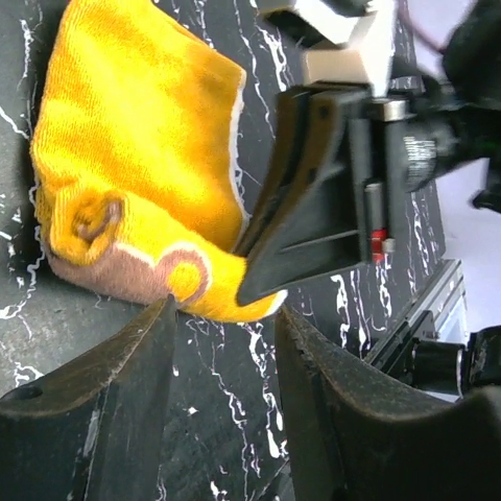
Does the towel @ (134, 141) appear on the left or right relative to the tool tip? left
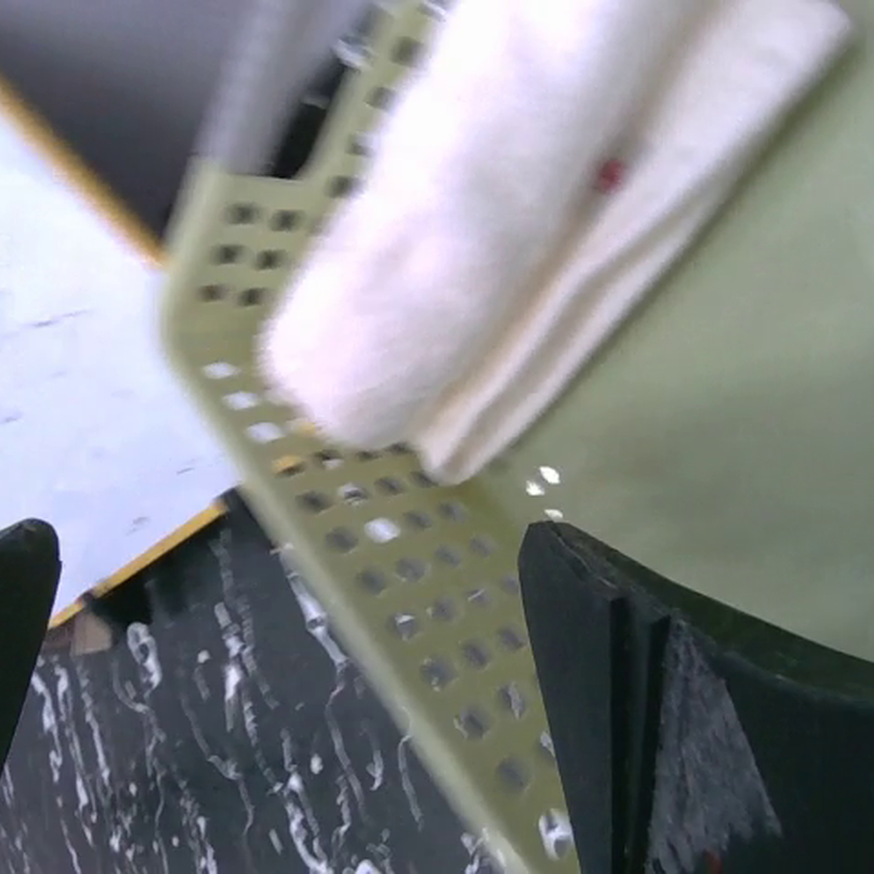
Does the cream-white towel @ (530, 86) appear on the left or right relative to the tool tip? right
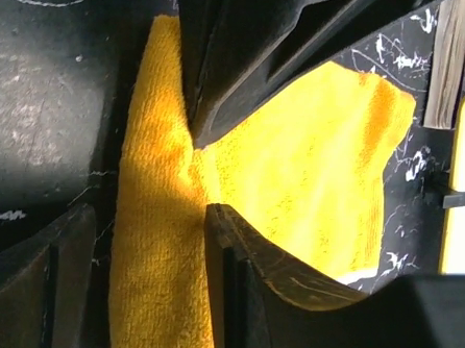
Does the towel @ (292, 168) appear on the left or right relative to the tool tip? right
